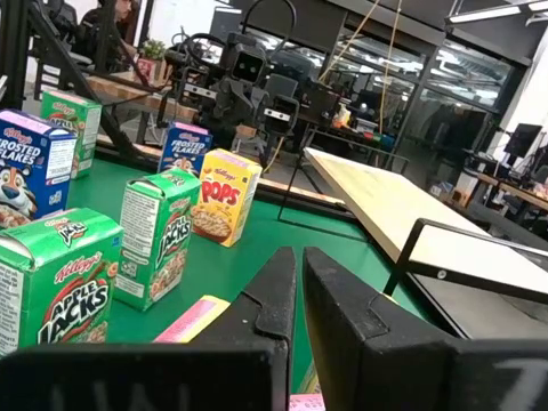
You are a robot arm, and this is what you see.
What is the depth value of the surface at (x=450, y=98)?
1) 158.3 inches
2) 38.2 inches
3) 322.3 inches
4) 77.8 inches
1) 158.3 inches
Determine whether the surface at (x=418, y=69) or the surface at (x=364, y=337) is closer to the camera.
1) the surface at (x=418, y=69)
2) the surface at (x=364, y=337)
2) the surface at (x=364, y=337)
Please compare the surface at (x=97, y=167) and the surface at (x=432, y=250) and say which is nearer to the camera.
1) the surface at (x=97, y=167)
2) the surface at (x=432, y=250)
2) the surface at (x=432, y=250)
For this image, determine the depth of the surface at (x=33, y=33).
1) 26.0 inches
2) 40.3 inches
1) 26.0 inches
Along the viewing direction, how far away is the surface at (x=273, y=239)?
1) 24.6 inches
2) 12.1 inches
1) 24.6 inches
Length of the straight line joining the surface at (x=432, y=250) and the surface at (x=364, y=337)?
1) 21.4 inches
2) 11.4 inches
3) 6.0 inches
2) 11.4 inches
